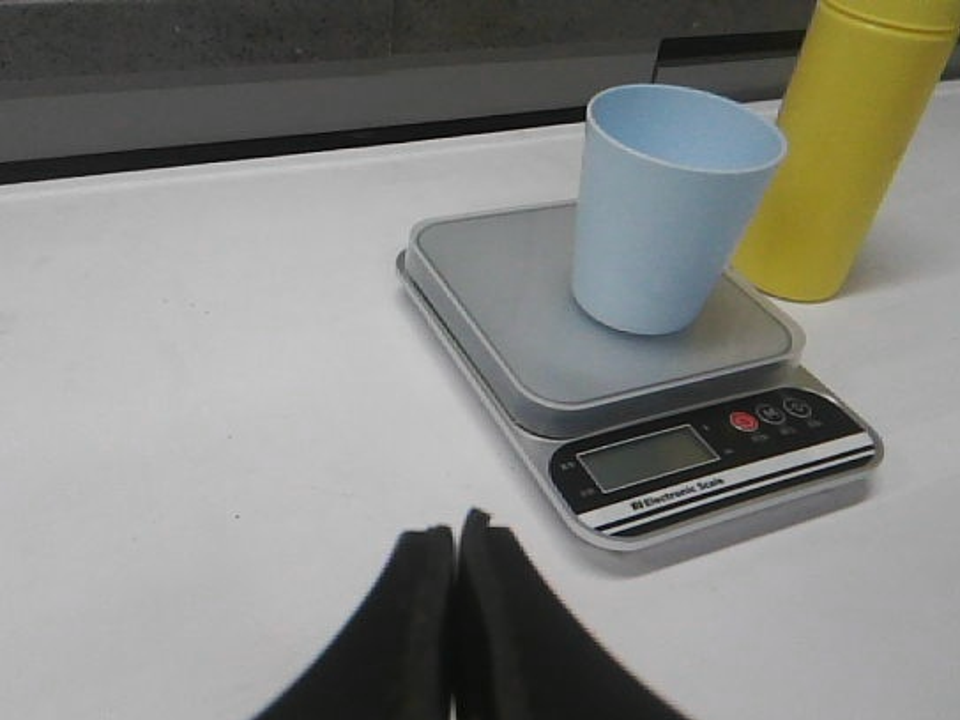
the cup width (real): 6.5 centimeters
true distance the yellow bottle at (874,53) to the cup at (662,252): 15.1 centimeters
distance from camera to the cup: 33.5 centimeters
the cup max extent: 10.0 centimeters
